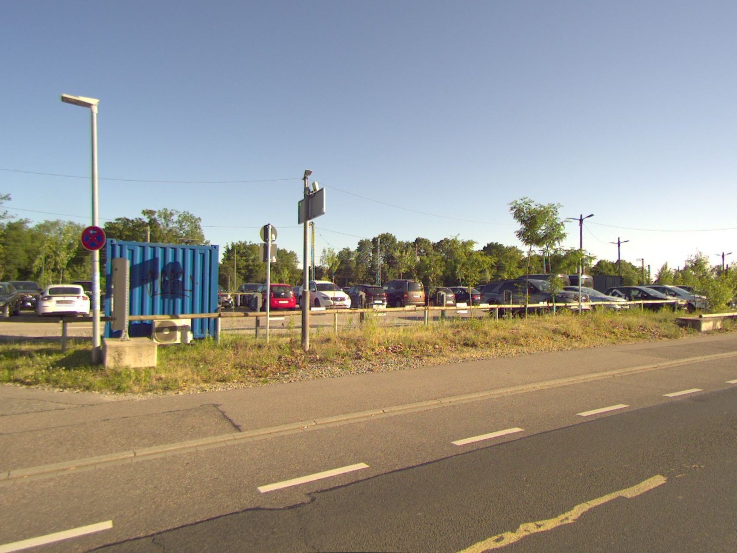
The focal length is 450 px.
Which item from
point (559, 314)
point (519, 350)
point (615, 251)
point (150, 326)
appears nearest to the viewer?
point (150, 326)

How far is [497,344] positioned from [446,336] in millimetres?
1287

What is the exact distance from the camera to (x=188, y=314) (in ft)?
32.3

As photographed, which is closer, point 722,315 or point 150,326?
point 150,326

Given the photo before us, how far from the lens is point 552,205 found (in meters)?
15.8

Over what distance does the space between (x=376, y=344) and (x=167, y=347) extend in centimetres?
441

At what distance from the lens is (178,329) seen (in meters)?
10.1

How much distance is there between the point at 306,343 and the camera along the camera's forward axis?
9.60m

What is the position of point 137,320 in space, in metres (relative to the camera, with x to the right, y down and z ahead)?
(-5.25, 0.95, 10.21)

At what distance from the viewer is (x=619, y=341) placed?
41.6ft

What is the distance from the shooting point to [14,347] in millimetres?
8704

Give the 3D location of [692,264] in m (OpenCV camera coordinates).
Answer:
(16.12, -0.59, 22.92)

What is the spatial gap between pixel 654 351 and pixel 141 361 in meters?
11.2

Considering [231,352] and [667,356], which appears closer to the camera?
[231,352]

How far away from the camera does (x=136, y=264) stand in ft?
33.6

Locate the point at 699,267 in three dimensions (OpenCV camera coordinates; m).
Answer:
(16.71, -0.42, 23.20)

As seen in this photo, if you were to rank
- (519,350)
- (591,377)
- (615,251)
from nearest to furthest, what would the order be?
(591,377), (519,350), (615,251)

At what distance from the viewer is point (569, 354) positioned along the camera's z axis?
10.4 m

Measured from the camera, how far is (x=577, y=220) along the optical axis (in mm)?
45680

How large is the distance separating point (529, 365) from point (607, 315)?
28.4 ft

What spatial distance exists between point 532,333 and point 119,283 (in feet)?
32.9

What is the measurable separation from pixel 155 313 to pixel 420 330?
20.8ft

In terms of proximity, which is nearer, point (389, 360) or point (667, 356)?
point (389, 360)
